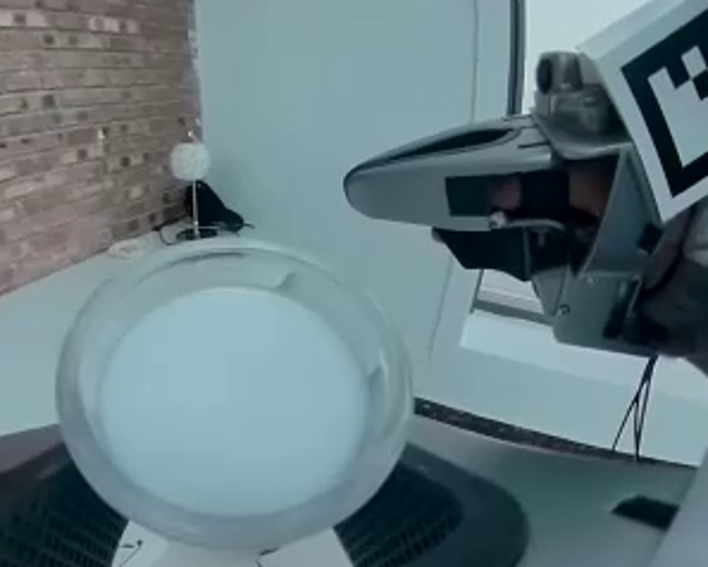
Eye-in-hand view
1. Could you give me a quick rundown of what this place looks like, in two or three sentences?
A large round, see-through rimmed object with a pale, milky-looking middle fills much of the foreground, with a grey mechanical gripper to its right. Behind them are a pale surface, a plain light-coloured wall or panel and a section of brickwork. A small lamp-like object with a round white top stands in the far corner.
2. Let me know the depth of the point at (234, 399). Answer in cm. Leave out the unit.
5.5
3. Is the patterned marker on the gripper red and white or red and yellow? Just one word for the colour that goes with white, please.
Black
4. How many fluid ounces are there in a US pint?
16 fluid ounces
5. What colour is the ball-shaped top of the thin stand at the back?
The ball-shaped top is white.
